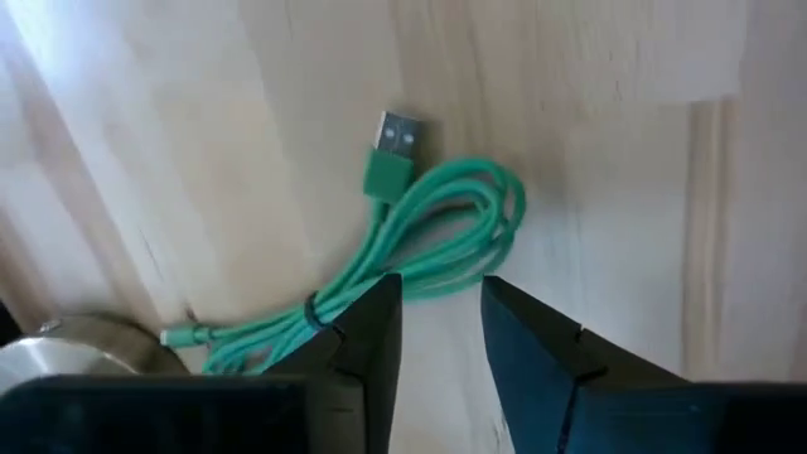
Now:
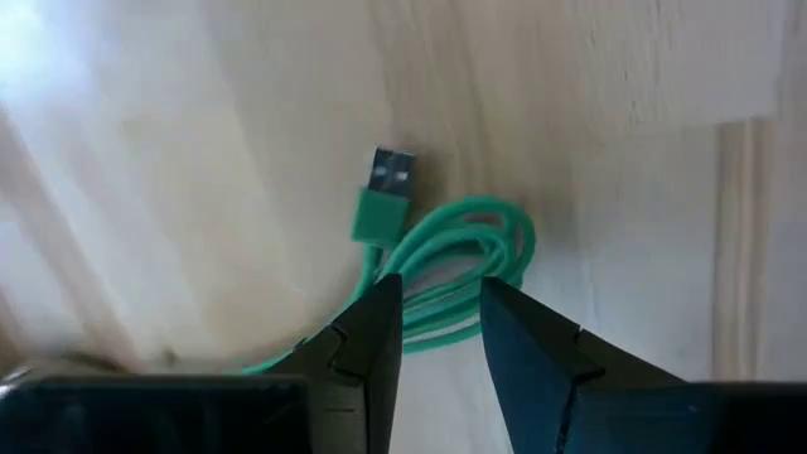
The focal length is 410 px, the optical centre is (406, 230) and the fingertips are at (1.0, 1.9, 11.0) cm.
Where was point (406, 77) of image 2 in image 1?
[416, 52]
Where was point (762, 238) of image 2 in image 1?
[726, 208]
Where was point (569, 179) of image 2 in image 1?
[559, 147]
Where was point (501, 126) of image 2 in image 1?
[500, 96]
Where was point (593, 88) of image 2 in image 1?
[582, 68]
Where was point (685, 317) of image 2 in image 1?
[658, 278]
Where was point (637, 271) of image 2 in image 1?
[618, 232]
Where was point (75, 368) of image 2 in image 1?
[96, 326]
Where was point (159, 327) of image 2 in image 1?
[180, 287]
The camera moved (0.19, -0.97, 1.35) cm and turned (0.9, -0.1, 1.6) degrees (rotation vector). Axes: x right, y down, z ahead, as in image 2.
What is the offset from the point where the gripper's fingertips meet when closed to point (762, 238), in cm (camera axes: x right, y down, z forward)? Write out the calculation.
In image 1: (726, 208)
Lens distortion: small
Without the rotation = (726, 208) rotated by (-0.9, 0.1, -1.6) degrees = (726, 205)
Shift in x = 726 - 762 = -36 px
Pixels from centre = 726 - 406 = 320 px
Depth = (focal length * move right - pixels from centre * move ahead) / shift = (410 * 0.19 - 320 * 1.35) / (-36) = (77.9 - 432) / (-36) = -354.1 / (-36) = 9.8 cm
Right of the camera ~ 8.7 cm
Down from the camera ~ 0.2 cm
From the fingertips = (right, down, depth) - fingertips = (8.7, 0.2, 9.8) - (1.0, 1.9, 11.0) = (7.7, -1.7, -1.2) cm
Is that point where the fingertips would close? no
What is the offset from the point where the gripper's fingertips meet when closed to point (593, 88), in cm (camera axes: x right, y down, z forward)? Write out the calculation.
In image 1: (582, 68)
Lens distortion: small
Without the rotation = (582, 68) rotated by (-0.9, 0.1, -1.6) degrees = (577, 70)
Shift in y = 70 - 88 = -18 px
Pixels from centre = 70 - 230 = -160 px
Depth = (focal length * move down - pixels from centre * move ahead) / shift = (410 * (-0.97) - (-160) * 1.35) / (-18) = (-397.7 - (-216)) / (-18) = -181.7 / (-18) = 10.1 cm
Right of the camera = (x - centre x) * depth / focal length = (593 - 406) * 10.1 / 410 = 4.6 cm
Down from the camera = (y - centre y) * depth / focal length = (88 - 230) * 10.1 / 410 = -3.5 cm
From the fingertips = (right, down, depth) - fingertips = (4.6, -3.5, 10.1) - (1.0, 1.9, 11.0) = (3.6, -5.4, -0.9) cm
Is that point where the fingertips would close? no
